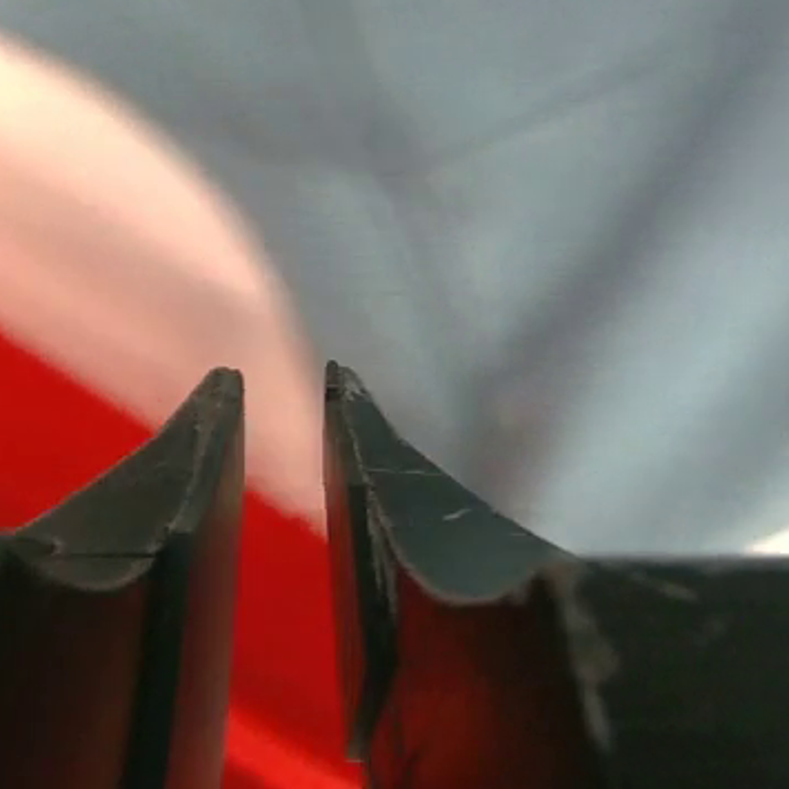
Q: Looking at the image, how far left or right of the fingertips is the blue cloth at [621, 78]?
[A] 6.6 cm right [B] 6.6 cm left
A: [A]
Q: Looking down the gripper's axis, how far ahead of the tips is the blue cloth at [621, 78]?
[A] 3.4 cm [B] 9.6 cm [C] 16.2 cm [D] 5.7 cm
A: [D]
